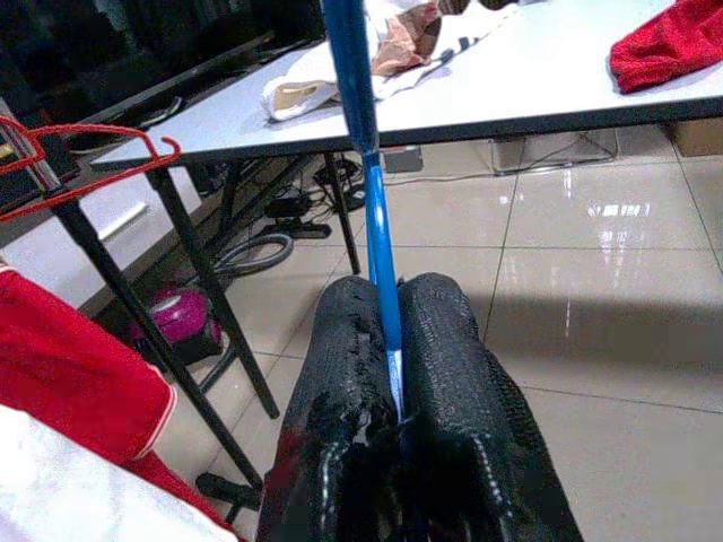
The estimated depth of the spot at (720,242) from the camera is 128 cm.
Looking through the camera, the spot at (395,340) is about 8 cm away.
The camera sees the spot at (401,137) at a depth of 50 cm.
From the viewpoint of this photo, the spot at (217,429) is 79 cm away.
